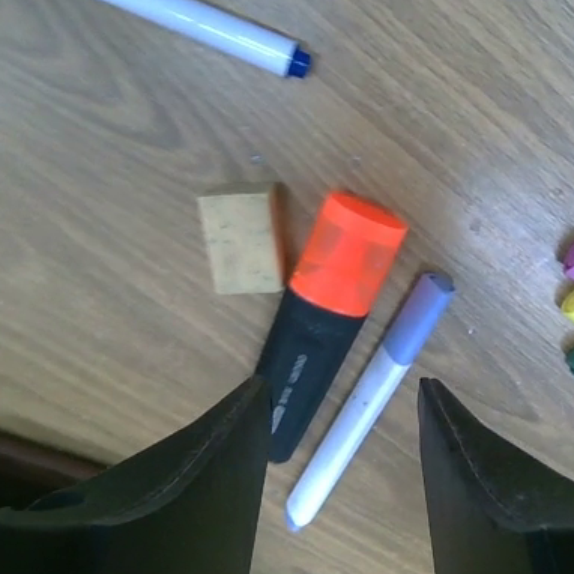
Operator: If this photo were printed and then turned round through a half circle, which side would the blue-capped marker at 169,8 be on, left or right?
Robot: right
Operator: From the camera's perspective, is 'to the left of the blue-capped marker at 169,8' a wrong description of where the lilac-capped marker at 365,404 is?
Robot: yes
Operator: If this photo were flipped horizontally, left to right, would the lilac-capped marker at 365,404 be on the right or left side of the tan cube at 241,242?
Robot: left
